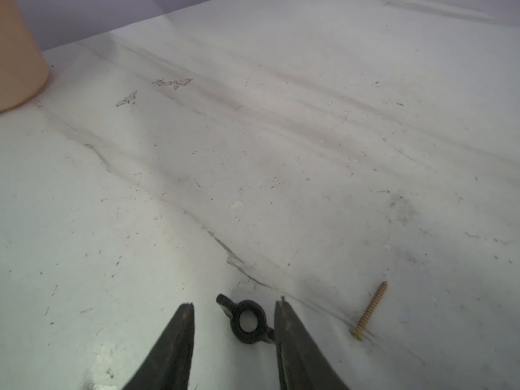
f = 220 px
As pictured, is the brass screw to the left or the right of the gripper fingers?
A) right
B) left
A

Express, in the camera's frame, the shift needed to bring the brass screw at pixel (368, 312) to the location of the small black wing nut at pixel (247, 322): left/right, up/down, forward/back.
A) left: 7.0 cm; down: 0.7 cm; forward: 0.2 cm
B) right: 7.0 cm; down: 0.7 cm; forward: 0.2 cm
A

